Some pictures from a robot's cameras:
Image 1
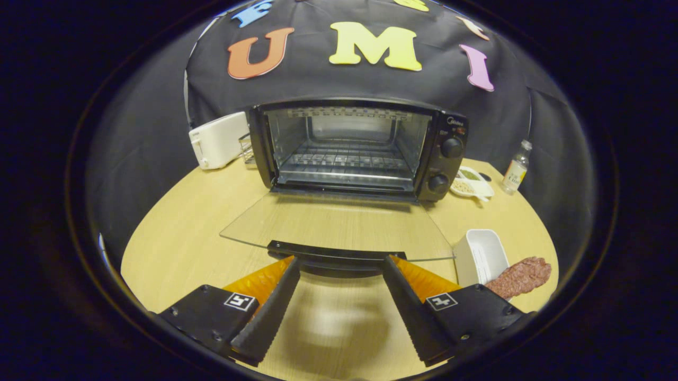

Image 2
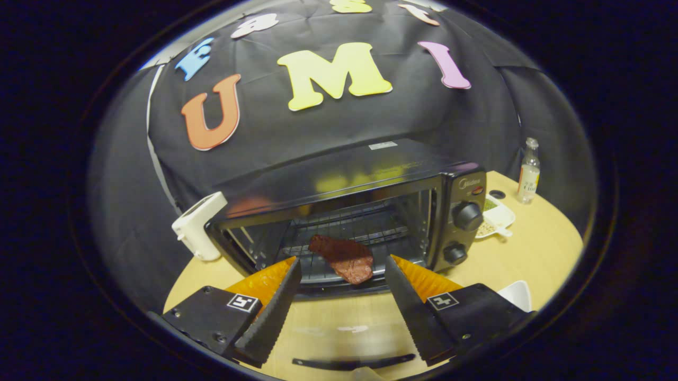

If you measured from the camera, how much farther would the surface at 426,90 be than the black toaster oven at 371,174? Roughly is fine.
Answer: The range offset of the surface at 426,90 beyond the black toaster oven at 371,174 is 11 inches.
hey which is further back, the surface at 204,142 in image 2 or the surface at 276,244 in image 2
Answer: Between the surface at 204,142 in image 2 and the surface at 276,244 in image 2, the one lying at greater depth is the surface at 204,142 in image 2.
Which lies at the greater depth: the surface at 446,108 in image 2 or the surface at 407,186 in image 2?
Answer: Of the surface at 446,108 in image 2 and the surface at 407,186 in image 2, the one with the larger depth is the surface at 446,108 in image 2.
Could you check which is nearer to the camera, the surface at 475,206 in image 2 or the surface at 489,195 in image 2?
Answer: In the depth comparison of the surface at 475,206 in image 2 and the surface at 489,195 in image 2, the closer one is the surface at 475,206 in image 2.
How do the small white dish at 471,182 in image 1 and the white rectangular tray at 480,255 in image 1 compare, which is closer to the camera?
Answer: Out of the small white dish at 471,182 in image 1 and the white rectangular tray at 480,255 in image 1, closest to the camera is the white rectangular tray.
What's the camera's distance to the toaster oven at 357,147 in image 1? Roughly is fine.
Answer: The camera sees the toaster oven at 357,147 in image 1 at a depth of 18 inches.
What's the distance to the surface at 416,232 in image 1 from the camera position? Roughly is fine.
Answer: The depth of the surface at 416,232 in image 1 is 10 inches.
